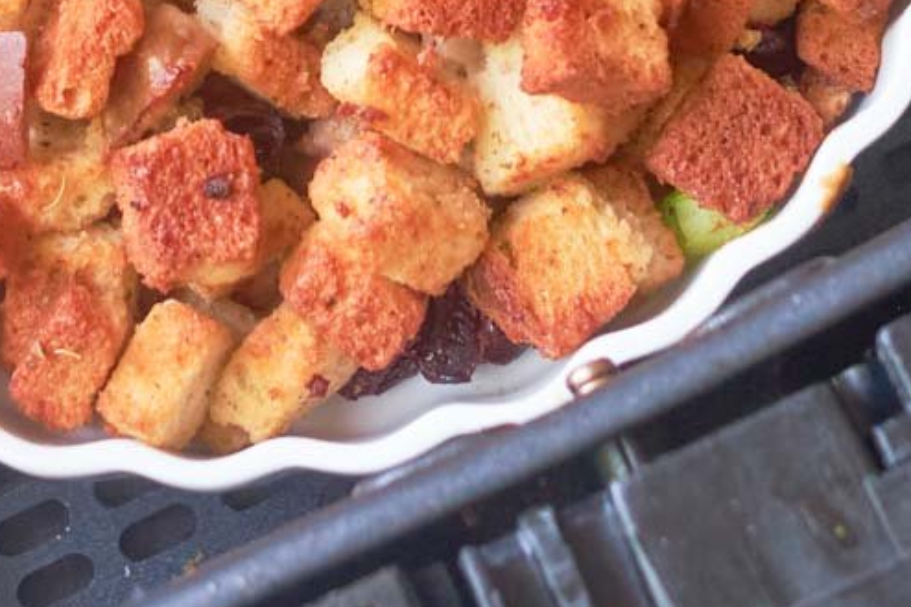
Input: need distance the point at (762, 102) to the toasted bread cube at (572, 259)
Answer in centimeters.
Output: 2.8
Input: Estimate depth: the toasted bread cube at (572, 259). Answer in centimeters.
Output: 51.6
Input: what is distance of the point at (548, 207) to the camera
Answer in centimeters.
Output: 52.1
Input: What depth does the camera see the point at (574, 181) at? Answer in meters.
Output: 0.523
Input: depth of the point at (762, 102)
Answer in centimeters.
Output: 52.1
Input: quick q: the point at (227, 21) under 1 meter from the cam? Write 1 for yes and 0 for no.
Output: 1
